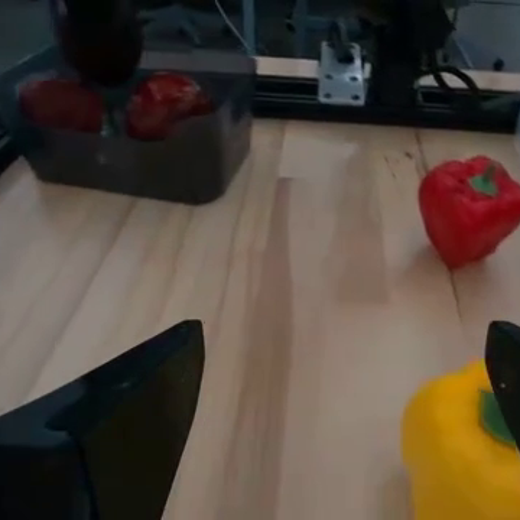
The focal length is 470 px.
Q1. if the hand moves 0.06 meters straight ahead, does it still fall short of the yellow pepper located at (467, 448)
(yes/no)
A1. No.

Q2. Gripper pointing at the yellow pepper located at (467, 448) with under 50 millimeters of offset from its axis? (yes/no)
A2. No.

